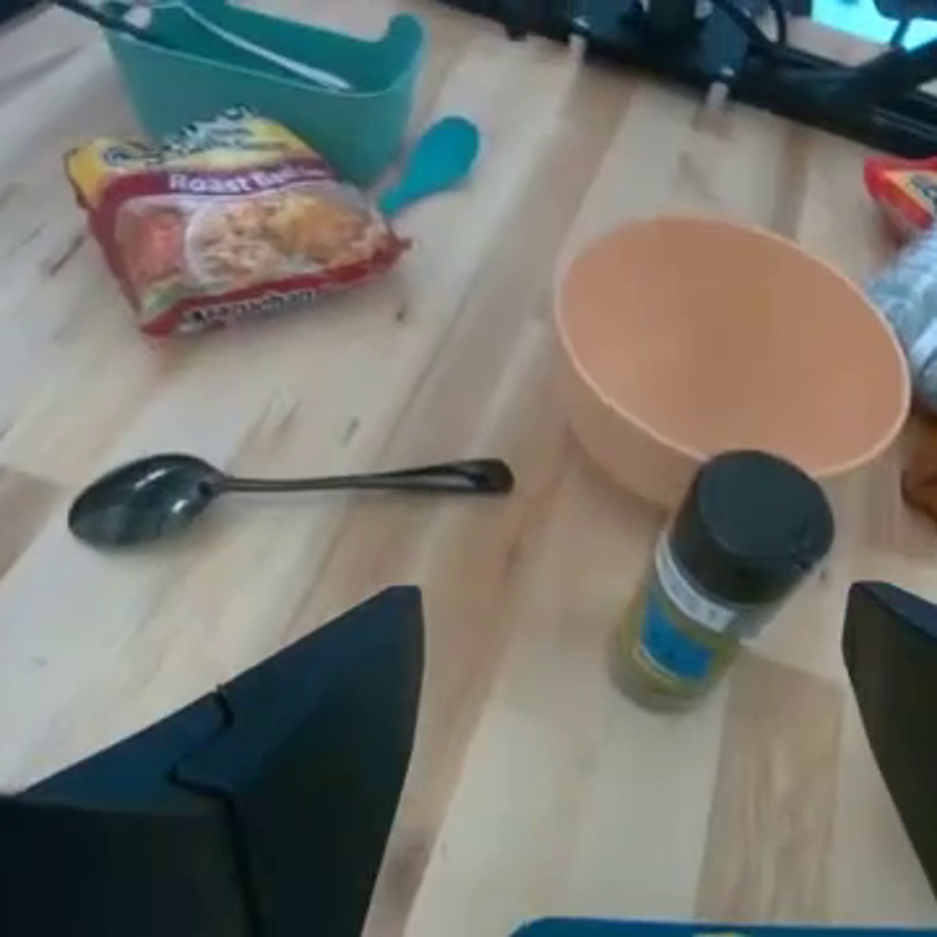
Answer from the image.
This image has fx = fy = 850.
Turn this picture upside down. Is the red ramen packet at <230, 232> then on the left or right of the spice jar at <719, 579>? right
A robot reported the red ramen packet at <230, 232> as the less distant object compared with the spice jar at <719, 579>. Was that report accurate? no
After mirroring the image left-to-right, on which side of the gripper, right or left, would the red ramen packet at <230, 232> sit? right
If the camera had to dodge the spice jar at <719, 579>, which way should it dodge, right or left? left
